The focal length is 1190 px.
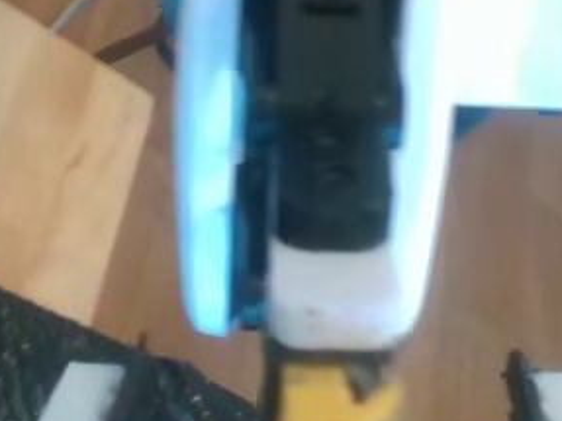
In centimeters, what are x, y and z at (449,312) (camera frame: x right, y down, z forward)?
(30.7, 18.5, 217.9)

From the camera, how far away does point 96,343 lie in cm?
56.4

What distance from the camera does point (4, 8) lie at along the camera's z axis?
698 mm

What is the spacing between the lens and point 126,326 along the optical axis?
1.627 meters

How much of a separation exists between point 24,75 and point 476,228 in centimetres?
169.8

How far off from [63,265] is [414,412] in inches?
56.80

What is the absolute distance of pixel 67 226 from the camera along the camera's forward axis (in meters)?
0.686

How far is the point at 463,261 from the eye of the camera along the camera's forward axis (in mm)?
2246

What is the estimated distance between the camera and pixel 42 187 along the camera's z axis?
682 mm

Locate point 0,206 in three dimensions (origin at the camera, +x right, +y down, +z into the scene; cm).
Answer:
(-15.3, -0.3, 66.1)

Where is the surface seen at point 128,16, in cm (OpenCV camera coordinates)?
(-23.4, -29.7, 182.4)

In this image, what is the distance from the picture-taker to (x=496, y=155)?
2.413 metres

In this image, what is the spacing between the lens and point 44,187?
2.240ft

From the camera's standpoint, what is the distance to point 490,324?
7.366 feet
